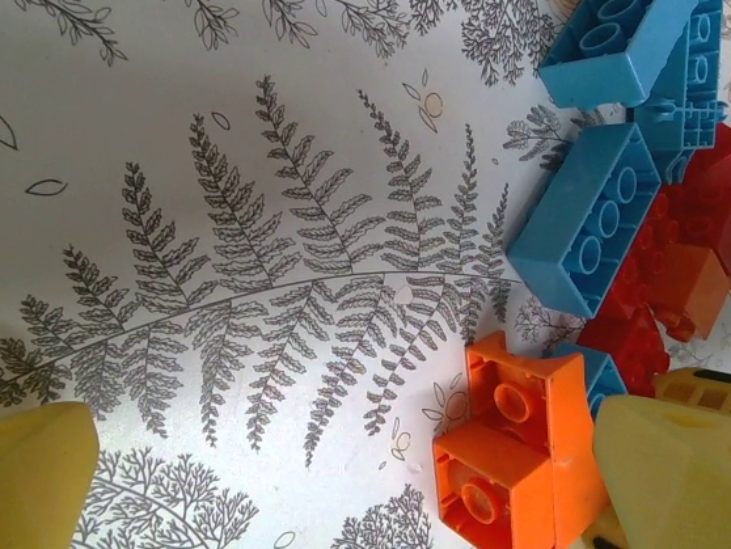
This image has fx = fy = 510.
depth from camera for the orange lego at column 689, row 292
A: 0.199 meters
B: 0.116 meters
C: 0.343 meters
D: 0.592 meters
A
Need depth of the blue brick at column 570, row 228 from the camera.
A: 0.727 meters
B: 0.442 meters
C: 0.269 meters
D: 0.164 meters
D
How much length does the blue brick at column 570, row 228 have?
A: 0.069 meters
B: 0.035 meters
A
